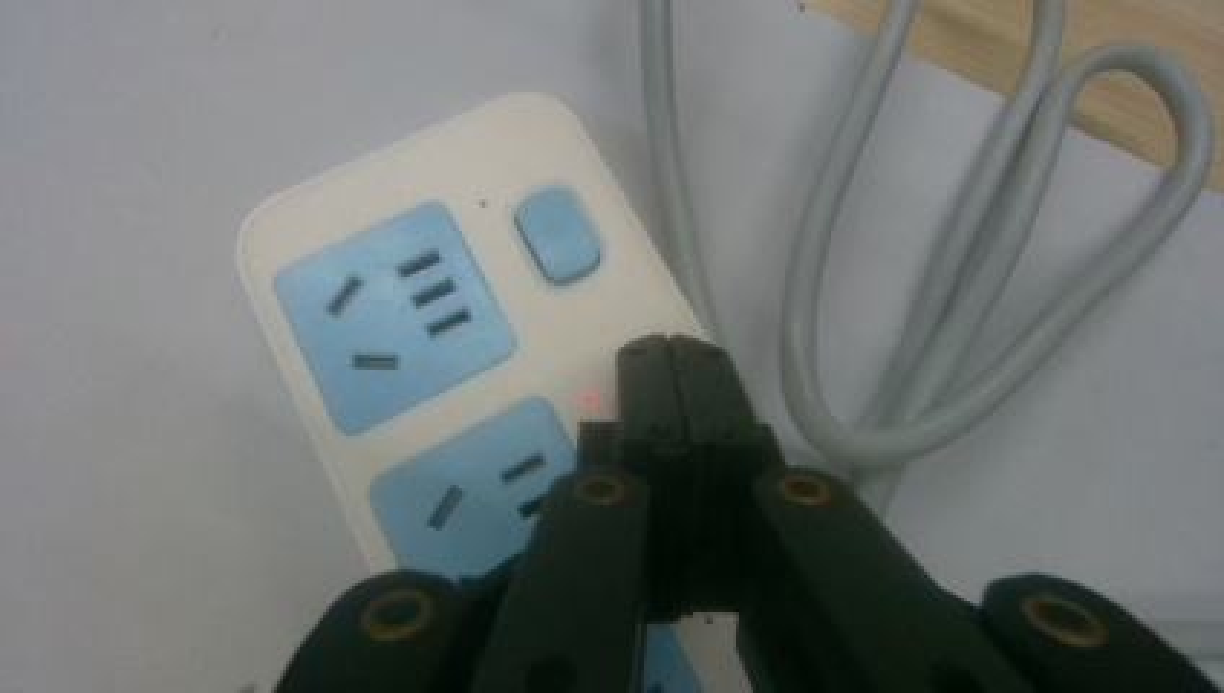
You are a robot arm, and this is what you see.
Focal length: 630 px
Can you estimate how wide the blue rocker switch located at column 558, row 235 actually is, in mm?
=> 12 mm.
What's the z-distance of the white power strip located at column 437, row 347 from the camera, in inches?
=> 4.4 in.
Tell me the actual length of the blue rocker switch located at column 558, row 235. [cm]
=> 1.9 cm.
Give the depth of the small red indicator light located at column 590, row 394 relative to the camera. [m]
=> 0.110 m.
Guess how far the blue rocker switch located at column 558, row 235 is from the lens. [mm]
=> 115 mm.
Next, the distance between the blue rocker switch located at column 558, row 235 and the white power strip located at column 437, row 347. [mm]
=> 30 mm.
